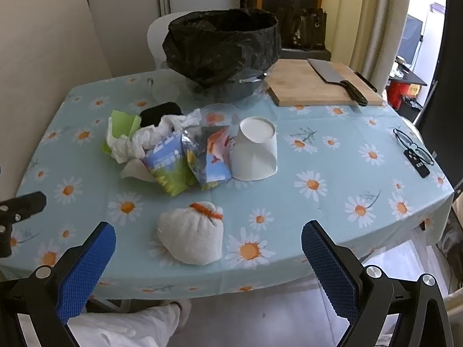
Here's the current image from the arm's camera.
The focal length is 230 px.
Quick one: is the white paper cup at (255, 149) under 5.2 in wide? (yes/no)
Yes
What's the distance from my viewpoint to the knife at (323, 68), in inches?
24.6
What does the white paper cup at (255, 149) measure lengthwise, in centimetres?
10.3
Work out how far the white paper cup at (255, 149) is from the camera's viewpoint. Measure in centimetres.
32.3
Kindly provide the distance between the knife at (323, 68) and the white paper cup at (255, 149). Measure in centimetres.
50.9
